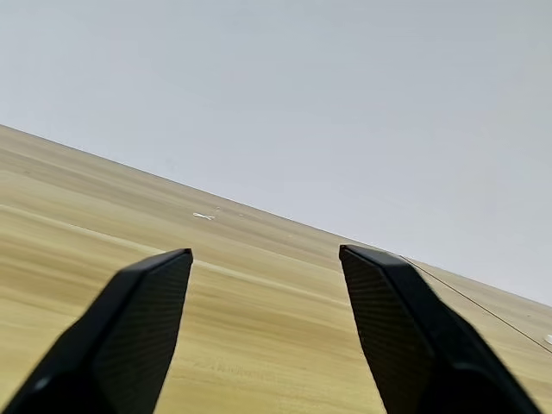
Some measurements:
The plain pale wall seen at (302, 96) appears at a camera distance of 52.4 centimeters.
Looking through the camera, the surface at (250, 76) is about 51.3 centimeters away.
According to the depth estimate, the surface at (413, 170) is 57.1 centimeters from the camera.
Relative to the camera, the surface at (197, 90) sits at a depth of 52.3 centimeters.
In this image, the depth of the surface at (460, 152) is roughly 55.7 centimeters.
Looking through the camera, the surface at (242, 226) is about 49.0 centimeters away.
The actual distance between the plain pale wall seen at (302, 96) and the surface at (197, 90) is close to 20.8 centimeters.
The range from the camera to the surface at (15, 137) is 50.3 centimeters.
